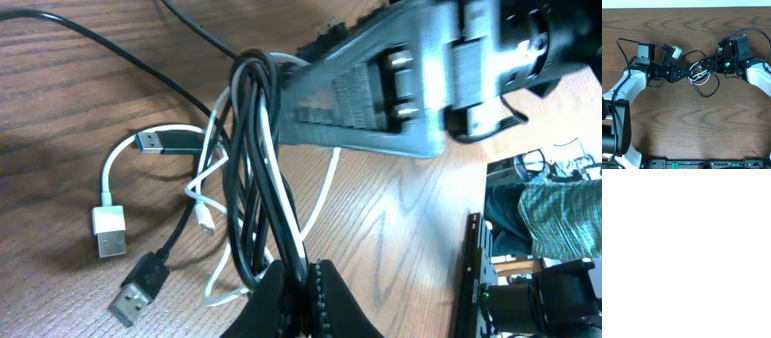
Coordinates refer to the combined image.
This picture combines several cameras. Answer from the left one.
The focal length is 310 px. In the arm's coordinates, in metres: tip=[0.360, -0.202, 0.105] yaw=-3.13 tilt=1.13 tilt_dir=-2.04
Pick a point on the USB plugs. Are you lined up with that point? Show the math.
USB plugs: at (114, 235)
Spot straight below the gripper: (157, 296)
Offset right in the picture ~ -0.030 m
Offset up in the picture ~ 0.028 m
Picture right, in the arm's axes = (cos(yaw), sin(yaw)) = (cos(-3.13), sin(-3.13)) = (-1.000, -0.012)
Picture up, in the arm's axes = (-sin(yaw), cos(yaw)) = (0.012, -1.000)
Move = offset right * picture right + offset up * picture up = -0.030 * (-1.000, -0.012) + 0.028 * (0.012, -1.000) = (0.030, -0.028) m
Target = tip + move = (0.360, -0.202) + (0.030, -0.028) = (0.390, -0.230) m
Length of the move = sqrt(0.030**2 + (-0.028)**2) = 0.041 m
Lined up (within 0.02 m)? 0.041 >= 0.02, so no
